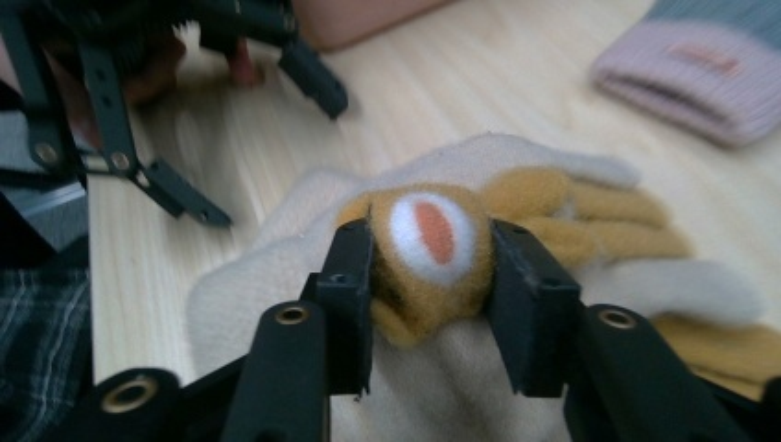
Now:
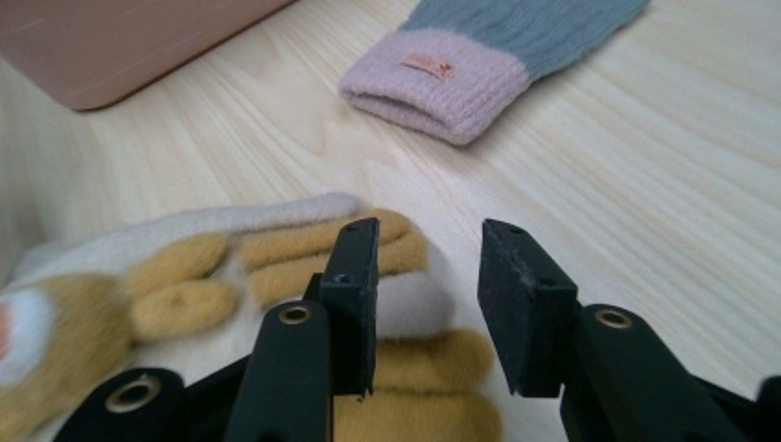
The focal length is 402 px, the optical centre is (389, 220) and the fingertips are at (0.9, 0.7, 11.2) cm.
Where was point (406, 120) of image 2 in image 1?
[668, 111]
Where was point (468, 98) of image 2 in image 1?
[762, 97]
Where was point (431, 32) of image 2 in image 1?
[702, 24]
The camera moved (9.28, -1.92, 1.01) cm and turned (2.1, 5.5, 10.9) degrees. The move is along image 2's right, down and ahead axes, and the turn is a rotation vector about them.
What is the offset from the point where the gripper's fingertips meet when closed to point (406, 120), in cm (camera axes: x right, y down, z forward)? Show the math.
In image 1: (668, 111)
Lens distortion: small
Without the rotation = (668, 111) rotated by (-2.1, -5.5, -10.9) degrees = (590, 88)
Shift in x = 590 - 406 = 184 px
Pixels from centre = 590 - 389 = 201 px
Depth = (focal length · move right - pixels from centre · move ahead) / shift = (402 · 9.28 - 201 · 1.01) / 184 = (3730.56 - 203.01) / 184 = 3527.55 / 184 = 19.2 cm
Right of the camera = (x - centre x) · depth / focal length = (406 - 389) · 19.2 / 402 = 0.8 cm
Down from the camera = (y - centre y) · depth / focal length = (120 - 220) · 19.2 / 402 = -4.8 cm
From the fingertips = (right, down, depth) - fingertips = (0.8, -4.8, 19.2) - (0.9, 0.7, 11.2) = (-0.1, -5.5, 8.0) cm
Between the fingers? no
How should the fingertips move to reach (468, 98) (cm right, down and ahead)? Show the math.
In image 1: (762, 97)
Lens distortion: small
Without the rotation = (762, 97) rotated by (-2.1, -5.5, -10.9) degrees = (667, 63)
Shift in x = 667 - 468 = 199 px
Pixels from centre = 667 - 389 = 278 px
Depth = (focal length · move right - pixels from centre · move ahead) / shift = (402 · 9.28 - 278 · 1.01) / 199 = (3730.56 - 280.78) / 199 = 3449.78 / 199 = 17.3 cm
Right of the camera = (x - centre x) · depth / focal length = (468 - 389) · 17.3 / 402 = 3.4 cm
Down from the camera = (y - centre y) · depth / focal length = (98 - 220) · 17.3 / 402 = -5.3 cm
From the fingertips = (right, down, depth) - fingertips = (3.4, -5.3, 17.3) - (0.9, 0.7, 11.2) = (2.5, -6.0, 6.1) cm
Between the fingers? no
